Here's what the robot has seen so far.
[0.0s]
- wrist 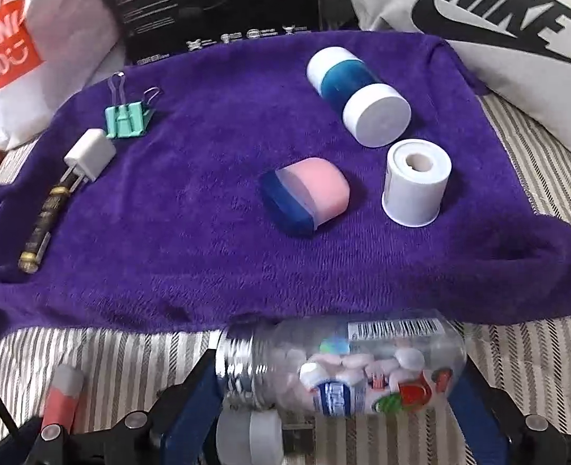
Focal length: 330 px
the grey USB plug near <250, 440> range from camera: 9.3 cm
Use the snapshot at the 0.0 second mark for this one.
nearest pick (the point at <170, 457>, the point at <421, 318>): the point at <170, 457>
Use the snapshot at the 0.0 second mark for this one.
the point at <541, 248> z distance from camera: 9.2 cm
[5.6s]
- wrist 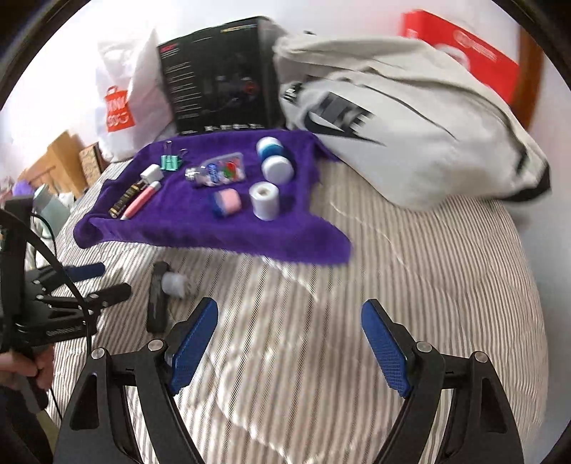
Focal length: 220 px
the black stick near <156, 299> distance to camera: 18.5 cm
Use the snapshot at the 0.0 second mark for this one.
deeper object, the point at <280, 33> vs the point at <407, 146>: the point at <280, 33>
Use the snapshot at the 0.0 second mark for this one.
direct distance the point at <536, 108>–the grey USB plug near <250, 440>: 25.6 cm
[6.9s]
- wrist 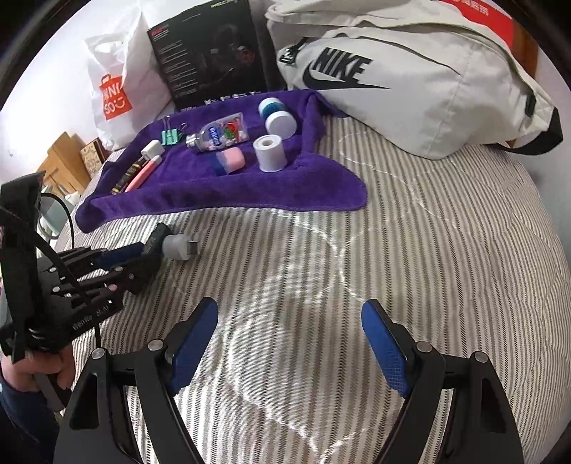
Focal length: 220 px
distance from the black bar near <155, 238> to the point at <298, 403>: 19.1 cm
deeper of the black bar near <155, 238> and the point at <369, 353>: the black bar near <155, 238>
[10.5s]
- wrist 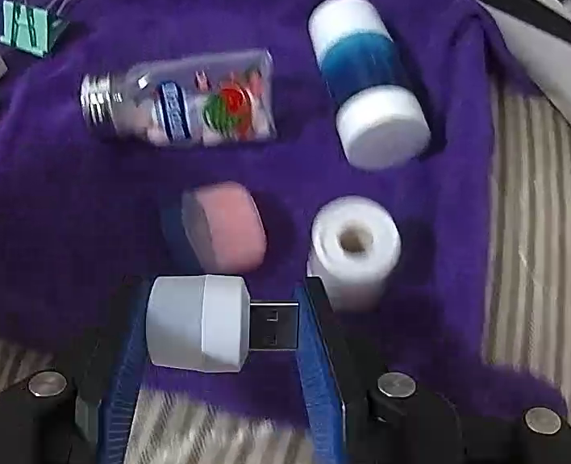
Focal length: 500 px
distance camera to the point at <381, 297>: 17.8 cm
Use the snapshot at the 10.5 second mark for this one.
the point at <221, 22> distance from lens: 24.6 cm
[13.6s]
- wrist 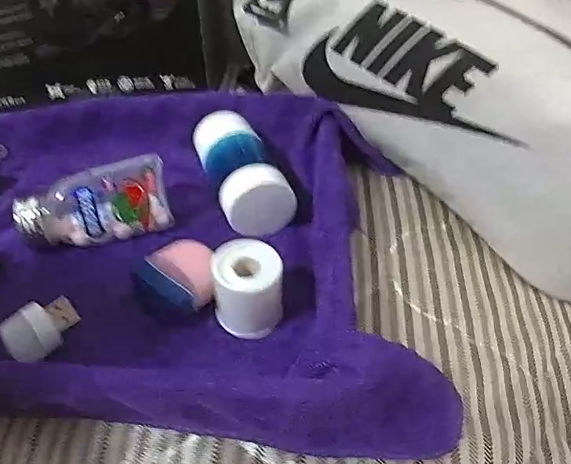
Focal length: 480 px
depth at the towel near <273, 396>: 15.0 cm
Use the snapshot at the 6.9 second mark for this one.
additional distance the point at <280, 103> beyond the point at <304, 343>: 11.5 cm
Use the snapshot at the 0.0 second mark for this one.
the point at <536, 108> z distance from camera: 16.7 cm
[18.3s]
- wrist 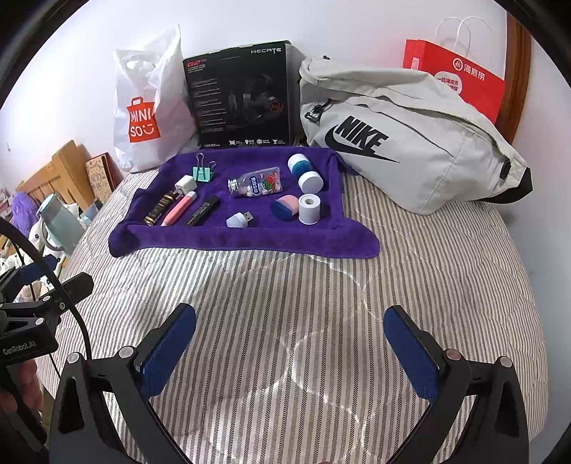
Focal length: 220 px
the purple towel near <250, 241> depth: 26.0 cm
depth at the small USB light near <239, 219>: 28.4 cm
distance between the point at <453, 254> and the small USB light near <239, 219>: 31.0 cm
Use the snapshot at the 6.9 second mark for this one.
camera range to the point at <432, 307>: 13.4 cm
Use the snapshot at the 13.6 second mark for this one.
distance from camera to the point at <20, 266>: 23.6 cm
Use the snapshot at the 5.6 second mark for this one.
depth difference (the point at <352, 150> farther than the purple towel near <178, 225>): 5.2 cm
